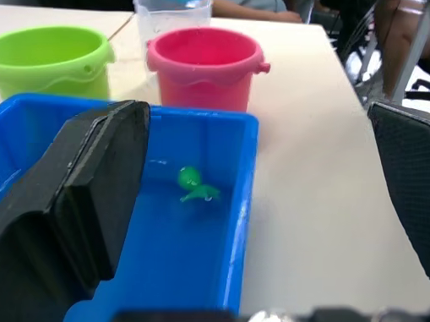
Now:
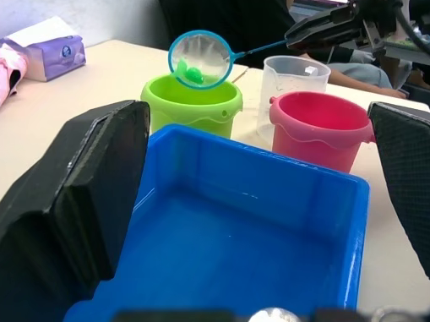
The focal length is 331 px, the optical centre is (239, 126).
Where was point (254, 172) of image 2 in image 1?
hidden
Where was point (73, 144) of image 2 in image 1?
on the gripper
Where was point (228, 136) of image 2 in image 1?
[103, 96]
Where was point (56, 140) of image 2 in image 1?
on the gripper
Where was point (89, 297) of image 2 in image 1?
on the gripper
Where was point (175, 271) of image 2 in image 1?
hidden
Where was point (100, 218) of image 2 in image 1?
on the gripper
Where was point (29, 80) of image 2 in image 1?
out of view
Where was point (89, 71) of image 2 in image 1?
out of view
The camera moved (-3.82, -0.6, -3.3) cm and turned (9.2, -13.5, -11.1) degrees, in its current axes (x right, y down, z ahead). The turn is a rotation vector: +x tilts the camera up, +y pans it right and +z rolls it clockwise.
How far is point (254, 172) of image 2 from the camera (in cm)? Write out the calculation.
In image 1: hidden, so can't triangulate
Depth ≈ 30.7 cm
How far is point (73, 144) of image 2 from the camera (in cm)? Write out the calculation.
In image 1: it moves with the camera, so can't triangulate
Depth ≈ 6.5 cm
